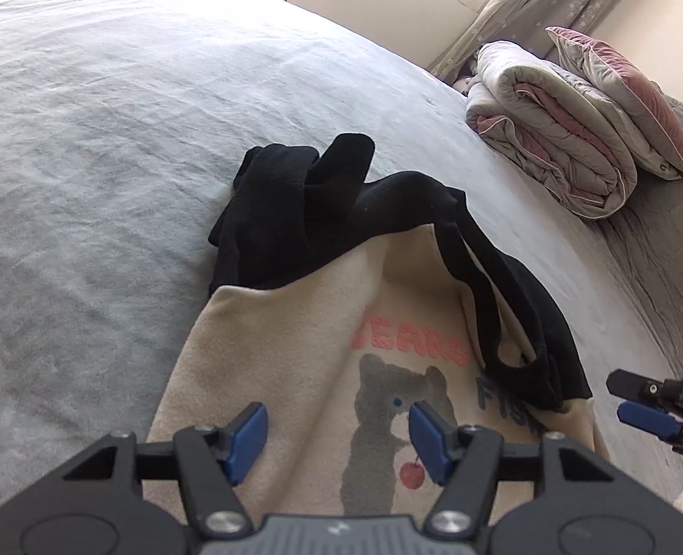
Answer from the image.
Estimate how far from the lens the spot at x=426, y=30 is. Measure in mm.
1943 millimetres.

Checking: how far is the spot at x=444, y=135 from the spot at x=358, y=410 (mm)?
626 millimetres.

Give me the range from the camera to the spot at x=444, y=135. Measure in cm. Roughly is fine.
68 centimetres.

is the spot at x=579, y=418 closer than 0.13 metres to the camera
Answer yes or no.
No.

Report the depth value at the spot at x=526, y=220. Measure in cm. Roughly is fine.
59 centimetres.

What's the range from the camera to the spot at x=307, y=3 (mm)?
1927 millimetres.

